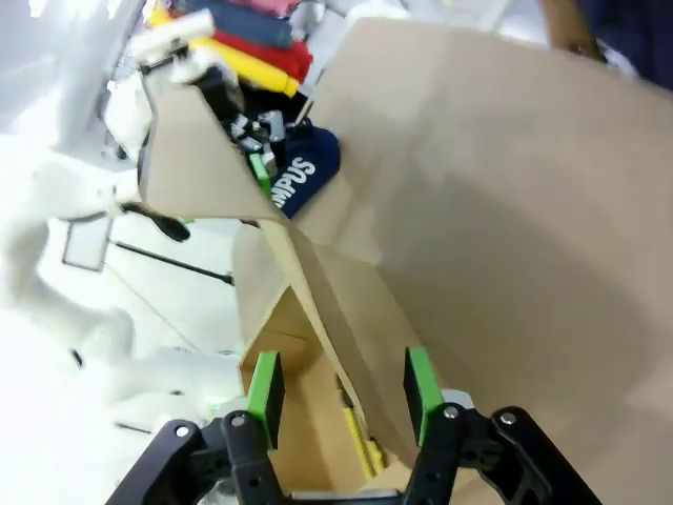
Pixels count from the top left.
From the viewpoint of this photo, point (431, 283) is 337 millimetres away.
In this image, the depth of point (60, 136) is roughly 3844 millimetres.
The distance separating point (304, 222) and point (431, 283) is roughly 295 millimetres.
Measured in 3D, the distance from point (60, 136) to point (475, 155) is 5326 millimetres.
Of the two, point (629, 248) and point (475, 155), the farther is point (475, 155).
